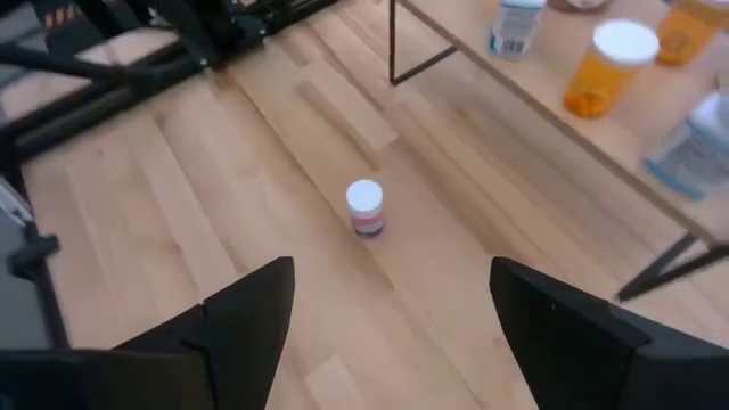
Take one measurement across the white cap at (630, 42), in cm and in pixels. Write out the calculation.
Real size ≈ 4.4 cm
Edges: (594, 42), (658, 42)
Size in pixels = 658 - 594 = 64 px
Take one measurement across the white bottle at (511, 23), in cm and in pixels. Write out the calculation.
Real size ≈ 3.7 cm
Edges: (496, 18), (533, 32)
Size in pixels = √((533 - 496)² + (32 - 18)²) = 40 px
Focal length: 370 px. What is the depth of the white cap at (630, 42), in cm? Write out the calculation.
Distance = focal length × real size / size in pixels = 370 × 4.4 / 64 = 25.4 cm
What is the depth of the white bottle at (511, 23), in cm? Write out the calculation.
Distance = focal length × real size / size in pixels = 370 × 3.7 / 40 = 34.2 cm
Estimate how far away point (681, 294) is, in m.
0.388
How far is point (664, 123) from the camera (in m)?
0.313
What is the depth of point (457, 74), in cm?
55.5
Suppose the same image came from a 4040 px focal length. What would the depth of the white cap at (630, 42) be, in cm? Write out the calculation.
Distance = focal length × real size / size in pixels = 4040 × 4.4 / 64 = 277.8 cm
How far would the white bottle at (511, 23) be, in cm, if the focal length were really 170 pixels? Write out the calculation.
Distance = focal length × real size / size in pixels = 170 × 3.7 / 40 = 15.7 cm
